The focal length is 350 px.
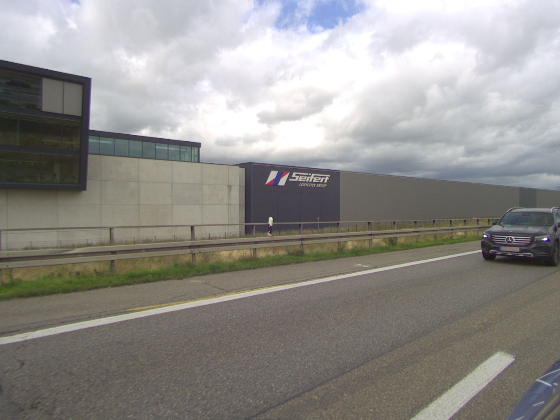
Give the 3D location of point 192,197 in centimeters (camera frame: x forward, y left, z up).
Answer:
(6754, 1725, 227)

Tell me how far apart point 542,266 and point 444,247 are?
4636 mm

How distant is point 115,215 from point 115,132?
15736mm

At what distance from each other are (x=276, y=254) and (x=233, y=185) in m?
64.2

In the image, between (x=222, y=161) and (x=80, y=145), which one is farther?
(x=222, y=161)

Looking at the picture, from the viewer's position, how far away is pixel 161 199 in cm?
6353

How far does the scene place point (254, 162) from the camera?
7699 cm

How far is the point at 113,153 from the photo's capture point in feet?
190

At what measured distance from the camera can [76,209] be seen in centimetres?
5462

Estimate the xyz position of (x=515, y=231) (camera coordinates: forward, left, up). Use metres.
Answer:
(10.36, -6.82, -0.60)

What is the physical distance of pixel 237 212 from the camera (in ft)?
244

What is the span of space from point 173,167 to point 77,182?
17.2m

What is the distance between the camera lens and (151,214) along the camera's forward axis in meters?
62.4

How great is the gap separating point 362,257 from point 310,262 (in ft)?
6.58

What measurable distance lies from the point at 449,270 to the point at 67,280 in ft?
73.0

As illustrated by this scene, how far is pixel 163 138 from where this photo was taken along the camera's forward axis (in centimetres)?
6924

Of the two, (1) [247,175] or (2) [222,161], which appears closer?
(2) [222,161]

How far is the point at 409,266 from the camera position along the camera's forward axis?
9.29 m

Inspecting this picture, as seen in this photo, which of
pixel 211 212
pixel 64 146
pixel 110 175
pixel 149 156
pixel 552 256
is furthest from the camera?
pixel 211 212

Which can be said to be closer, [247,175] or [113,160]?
[113,160]

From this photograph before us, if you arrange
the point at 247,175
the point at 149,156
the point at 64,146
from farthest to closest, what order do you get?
1. the point at 247,175
2. the point at 149,156
3. the point at 64,146

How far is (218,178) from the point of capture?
71185mm

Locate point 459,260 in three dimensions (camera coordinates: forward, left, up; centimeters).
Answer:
(1047, -528, -144)
